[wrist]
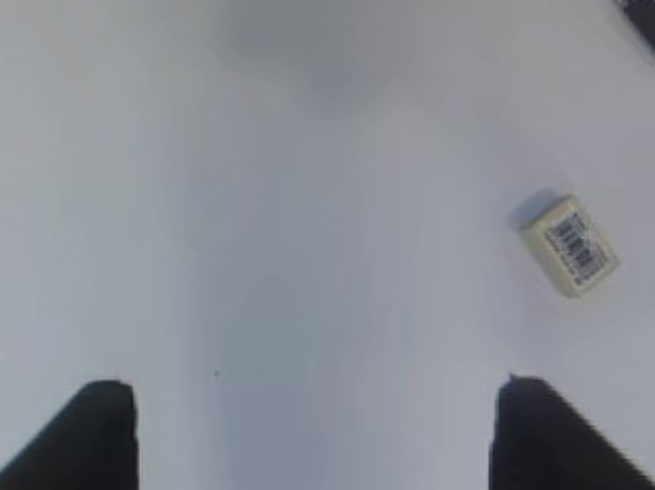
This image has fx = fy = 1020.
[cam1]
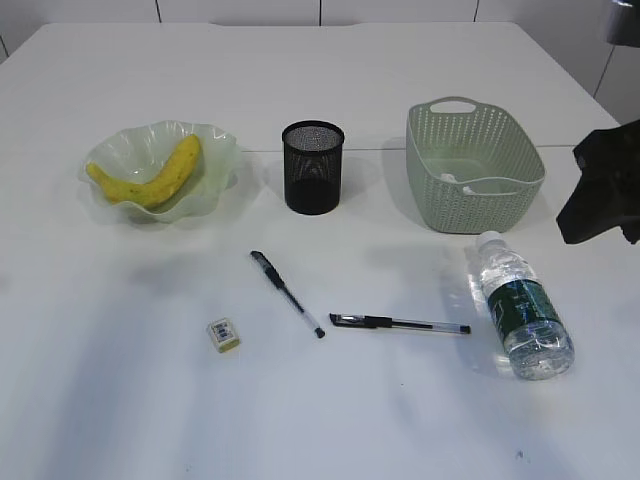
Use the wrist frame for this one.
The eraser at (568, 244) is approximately 2.6 centimeters in width.
